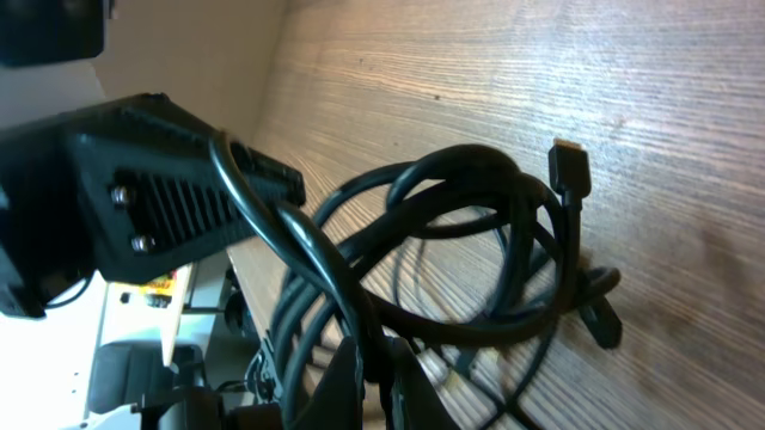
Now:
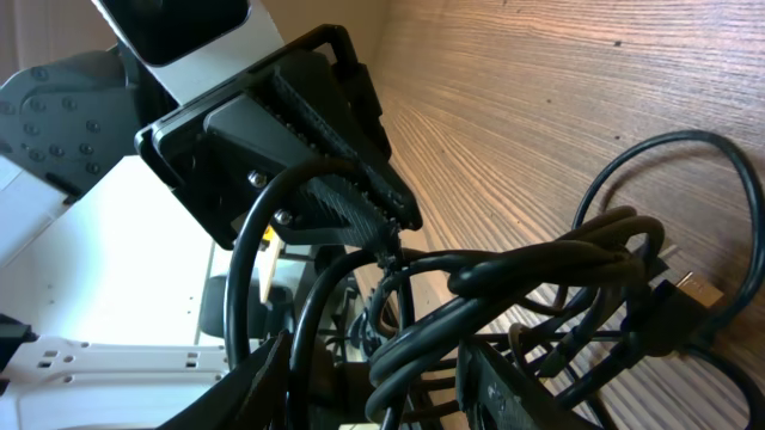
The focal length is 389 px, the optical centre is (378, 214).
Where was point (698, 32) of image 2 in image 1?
[482, 91]
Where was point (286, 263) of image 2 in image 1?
[192, 319]
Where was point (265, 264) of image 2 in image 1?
[168, 322]
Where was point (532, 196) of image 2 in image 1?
hidden
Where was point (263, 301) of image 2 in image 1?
[167, 364]
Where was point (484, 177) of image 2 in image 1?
[354, 213]
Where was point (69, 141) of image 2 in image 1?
moved
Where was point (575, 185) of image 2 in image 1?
hidden
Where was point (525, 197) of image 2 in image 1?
hidden
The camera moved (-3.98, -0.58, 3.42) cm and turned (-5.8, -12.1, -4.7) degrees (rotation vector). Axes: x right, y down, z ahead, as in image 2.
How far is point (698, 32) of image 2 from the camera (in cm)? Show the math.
Same point in image 1: (482, 91)
Lens distortion: small
Without the rotation = (482, 91) rotated by (5.8, 12.1, 4.7) degrees = (596, 46)
Disparity in x = 596 − 698 = -102 px
Pixels from centre = 596 − 378 = 218 px
Depth = (focal length × move right − pixels from centre × move ahead) ÷ disparity = (389 × (-3.98) − 218 × 3.42) ÷ (-102) = (-1548.22 − 745.56) ÷ (-102) = -2293.78 ÷ (-102) = 22.5 cm
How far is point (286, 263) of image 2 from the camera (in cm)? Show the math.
Same point in image 1: (192, 319)
Lens distortion: small
Without the rotation = (192, 319) rotated by (5.8, 12.1, 4.7) degrees = (282, 261)
Disparity in x = 282 − 286 = -4 px, too small to triangulate
Depth by eye ≈ 255.7 cm
